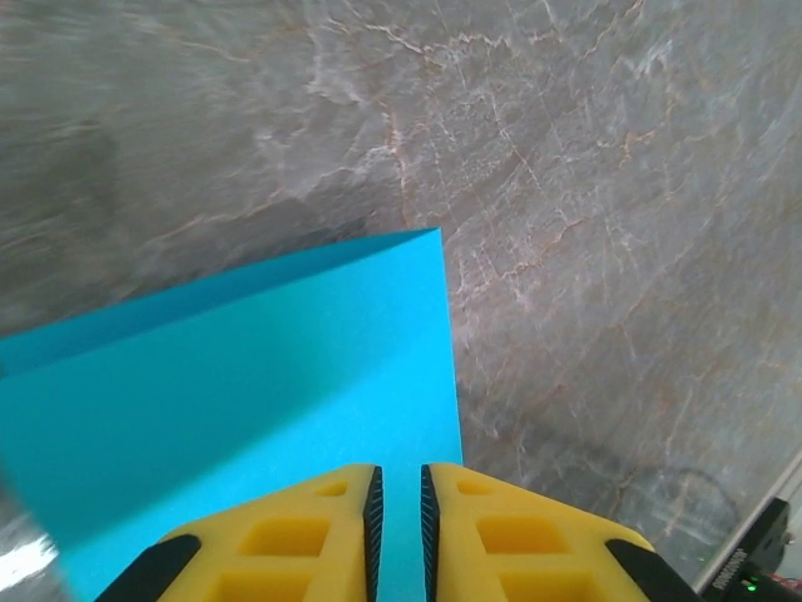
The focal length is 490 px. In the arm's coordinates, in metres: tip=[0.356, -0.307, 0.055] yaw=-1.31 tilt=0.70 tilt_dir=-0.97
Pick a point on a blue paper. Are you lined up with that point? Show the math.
Blue paper: pixel (159, 410)
Where the gripper would land if it went straight down: (339, 438)
Gap right in the picture ≈ -0.036 m
Gap up in the picture ≈ 0.019 m
Picture right, in the arm's axes = (cos(yaw), sin(yaw)) = (cos(-1.31), sin(-1.31)) = (0.258, -0.966)
Picture up, in the arm's axes = (-sin(yaw), cos(yaw)) = (0.966, 0.258)
Move = gap right × picture right + gap up × picture up = -0.036 × (0.258, -0.966) + 0.019 × (0.966, 0.258) = (0.009, 0.040) m
New position = tip + move = (0.356, -0.307) + (0.009, 0.040) = (0.365, -0.267) m
Distance to move = √(0.009² + 0.040²) = 0.041 m
Lined up (within 0.02 m)? 0.041 ≥ 0.02, so no
